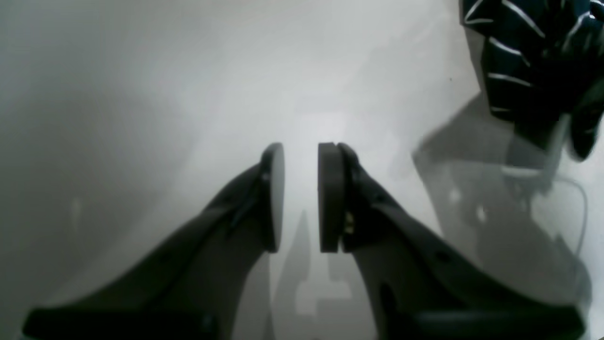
The camera sees the surface at (187,141) at a depth of 0.180 metres.
The estimated depth of the surface at (390,166) from the camera is 0.204 metres.
The distance between the lens and the surface at (163,17) is 0.187 metres.
From where the picture was taken, the surface at (422,133) is about 0.212 metres away.
Seen from the camera, the surface at (86,80) lies at a depth of 0.173 metres.
The depth of the surface at (153,276) is 0.054 metres.
The surface at (208,267) sits 0.065 metres from the camera.
